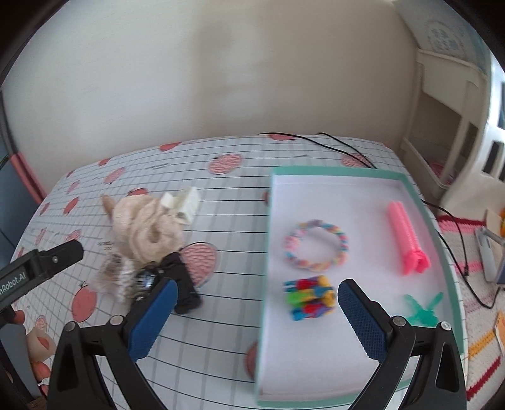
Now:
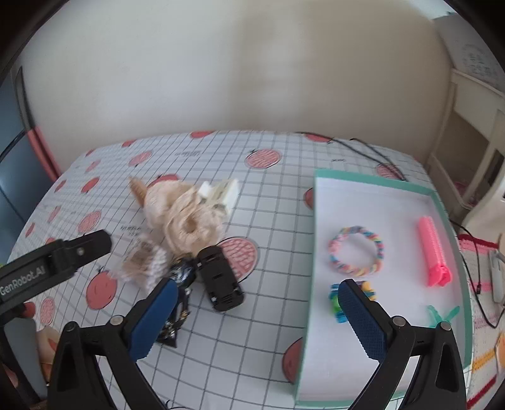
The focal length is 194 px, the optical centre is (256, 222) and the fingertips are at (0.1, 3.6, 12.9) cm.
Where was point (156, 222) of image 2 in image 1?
[123, 235]
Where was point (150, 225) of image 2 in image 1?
[120, 238]
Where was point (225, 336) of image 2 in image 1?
[190, 339]
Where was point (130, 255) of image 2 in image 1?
[104, 268]
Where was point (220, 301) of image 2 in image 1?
[179, 305]
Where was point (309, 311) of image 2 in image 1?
[264, 310]
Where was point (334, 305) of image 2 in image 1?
[290, 302]
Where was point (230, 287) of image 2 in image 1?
[187, 291]
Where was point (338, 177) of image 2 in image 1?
[297, 172]
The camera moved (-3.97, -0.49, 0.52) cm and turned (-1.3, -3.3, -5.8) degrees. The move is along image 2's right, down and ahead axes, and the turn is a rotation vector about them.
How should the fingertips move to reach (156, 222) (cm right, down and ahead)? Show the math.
Match in image 1: (123, 235)
Lens distortion: too large to triangulate
Estimated depth ~ 21.9 cm
Right of the camera ~ -12.4 cm
Down from the camera ~ -0.1 cm
Offset = (right, down, depth) - fingertips = (-12.4, -0.1, 21.9) - (0.1, 3.6, 12.9) = (-12.5, -3.7, 9.0) cm
Between the fingers? no
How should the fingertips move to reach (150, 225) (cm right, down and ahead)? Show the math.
Match in image 1: (120, 238)
Lens distortion: too large to triangulate
Estimated depth ~ 22.5 cm
Right of the camera ~ -13.7 cm
Down from the camera ~ 0.3 cm
Offset = (right, down, depth) - fingertips = (-13.7, 0.3, 22.5) - (0.1, 3.6, 12.9) = (-13.8, -3.3, 9.6) cm
Between the fingers? no
